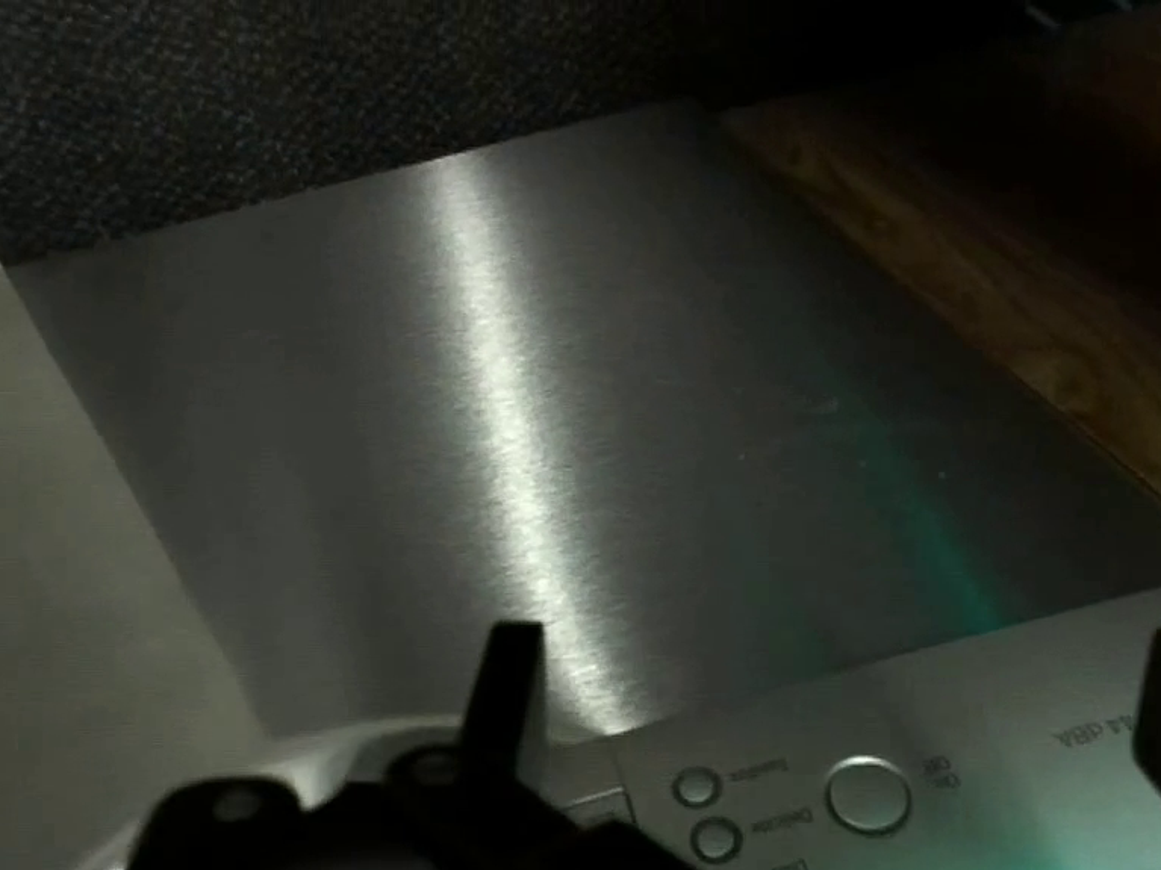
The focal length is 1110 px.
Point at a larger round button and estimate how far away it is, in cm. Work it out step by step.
Pixel: (869, 799)
Edge pixels: (827, 796), (910, 796)
Apparent size = 910 − 827 = 83 px
True size ≈ 2.1 cm
Distance from the camera = focal length × true size ÷ apparent size = 1110 × 2.1 ÷ 83 = 28.1 cm
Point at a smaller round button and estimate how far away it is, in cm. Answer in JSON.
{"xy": [715, 837], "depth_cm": 28.3}
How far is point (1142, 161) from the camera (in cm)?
63.4
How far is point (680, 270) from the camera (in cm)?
59.5
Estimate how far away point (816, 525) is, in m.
0.39
